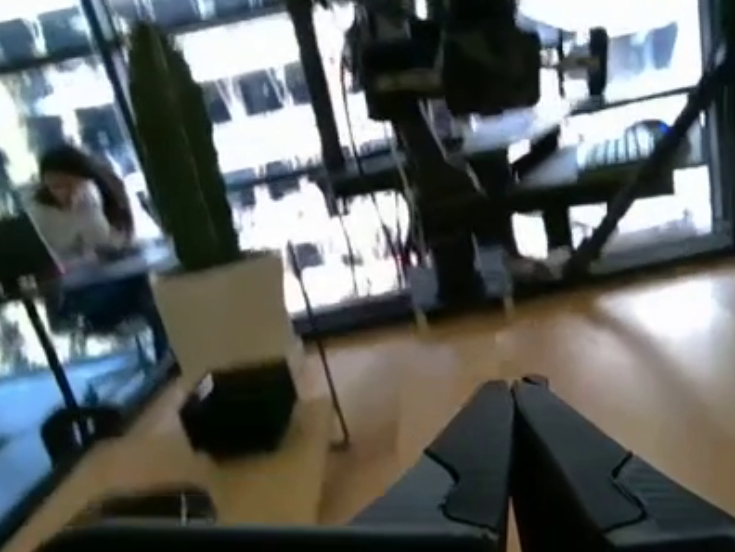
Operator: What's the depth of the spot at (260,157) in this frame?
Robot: 335.0 cm.
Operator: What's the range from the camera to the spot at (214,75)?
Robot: 329.1 cm.
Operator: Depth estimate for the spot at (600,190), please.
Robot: 102.1 cm.
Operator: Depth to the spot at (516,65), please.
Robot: 43.1 cm.
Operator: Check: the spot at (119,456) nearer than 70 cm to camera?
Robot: Yes.
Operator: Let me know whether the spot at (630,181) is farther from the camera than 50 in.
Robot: No.
